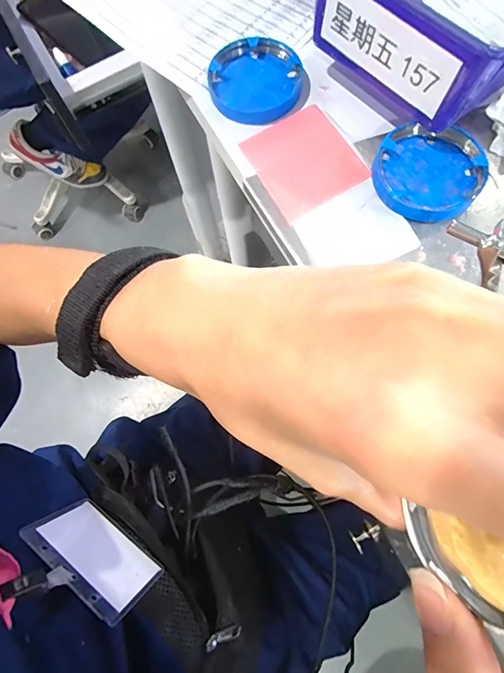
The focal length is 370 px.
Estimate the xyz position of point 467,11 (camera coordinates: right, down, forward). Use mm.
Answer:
(188, -283, 321)

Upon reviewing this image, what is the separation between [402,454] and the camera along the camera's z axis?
6.7 cm

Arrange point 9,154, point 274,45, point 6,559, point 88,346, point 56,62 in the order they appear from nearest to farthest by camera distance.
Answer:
point 88,346 < point 6,559 < point 274,45 < point 56,62 < point 9,154

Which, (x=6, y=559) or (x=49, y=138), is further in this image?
(x=49, y=138)

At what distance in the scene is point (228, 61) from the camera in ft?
1.055

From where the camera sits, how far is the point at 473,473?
6.4cm

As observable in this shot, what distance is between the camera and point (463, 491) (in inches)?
2.55

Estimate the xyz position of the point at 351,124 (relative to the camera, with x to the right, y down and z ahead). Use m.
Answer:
(0.082, -0.175, 0.303)

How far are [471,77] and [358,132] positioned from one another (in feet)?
0.280

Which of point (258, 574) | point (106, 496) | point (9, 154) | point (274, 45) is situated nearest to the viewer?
point (274, 45)

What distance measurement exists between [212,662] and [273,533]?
0.483 feet

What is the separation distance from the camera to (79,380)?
1.073m

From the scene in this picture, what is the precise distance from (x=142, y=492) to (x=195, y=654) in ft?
0.495

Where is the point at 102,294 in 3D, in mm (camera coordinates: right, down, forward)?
(-59, -17, 147)

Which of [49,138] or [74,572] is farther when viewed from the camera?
[49,138]

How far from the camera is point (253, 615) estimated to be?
0.391 metres

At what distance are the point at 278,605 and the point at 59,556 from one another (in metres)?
0.258

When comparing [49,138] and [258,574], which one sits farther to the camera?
[49,138]

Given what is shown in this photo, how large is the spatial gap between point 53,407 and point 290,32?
1056 mm

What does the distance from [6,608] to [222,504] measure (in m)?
0.191

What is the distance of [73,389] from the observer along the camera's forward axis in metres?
1.072

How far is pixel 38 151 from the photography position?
106.7cm

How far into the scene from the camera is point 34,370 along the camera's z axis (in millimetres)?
1012
